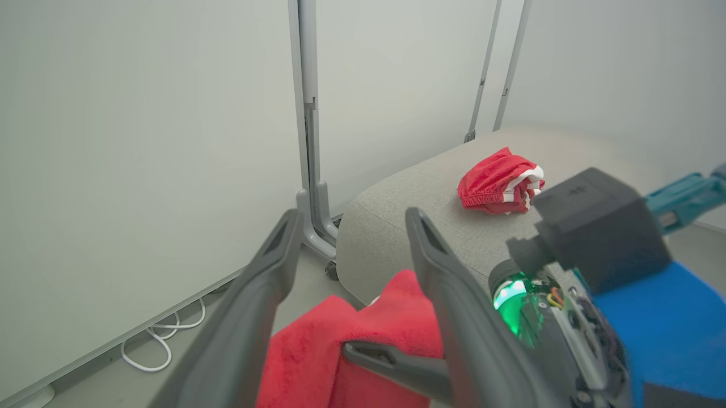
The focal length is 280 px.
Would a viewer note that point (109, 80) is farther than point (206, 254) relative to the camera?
No

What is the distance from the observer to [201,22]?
1.651ft

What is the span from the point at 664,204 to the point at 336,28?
0.788m

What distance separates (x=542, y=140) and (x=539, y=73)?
0.532 metres

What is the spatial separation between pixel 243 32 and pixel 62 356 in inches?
29.56

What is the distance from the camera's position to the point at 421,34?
95.7 centimetres

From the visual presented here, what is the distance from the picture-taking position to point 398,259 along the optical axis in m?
0.509

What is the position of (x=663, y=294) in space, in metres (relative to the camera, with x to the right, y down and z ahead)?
(0.090, 0.030, 0.078)

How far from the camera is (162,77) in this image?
48.8 cm

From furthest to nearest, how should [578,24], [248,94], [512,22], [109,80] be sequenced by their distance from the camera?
[512,22] > [578,24] > [248,94] > [109,80]

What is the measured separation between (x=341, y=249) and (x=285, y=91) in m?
0.412

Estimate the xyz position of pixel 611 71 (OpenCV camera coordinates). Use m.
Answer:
(0.952, -0.477, 1.013)

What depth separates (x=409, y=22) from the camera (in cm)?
89.6

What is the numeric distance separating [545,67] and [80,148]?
156.6 cm

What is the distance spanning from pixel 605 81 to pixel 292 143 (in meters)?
1.213

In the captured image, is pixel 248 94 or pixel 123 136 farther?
pixel 248 94

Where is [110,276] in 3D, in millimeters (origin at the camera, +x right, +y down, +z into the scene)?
(-503, 163, 528)

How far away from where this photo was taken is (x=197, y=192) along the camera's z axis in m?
0.607

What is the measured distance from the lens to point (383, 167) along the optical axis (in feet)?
3.618

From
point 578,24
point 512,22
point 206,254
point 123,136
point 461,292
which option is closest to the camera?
point 461,292

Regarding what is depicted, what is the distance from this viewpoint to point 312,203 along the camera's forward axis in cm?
90.1

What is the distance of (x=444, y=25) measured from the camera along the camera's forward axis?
1024 mm

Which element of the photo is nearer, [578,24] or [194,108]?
[194,108]
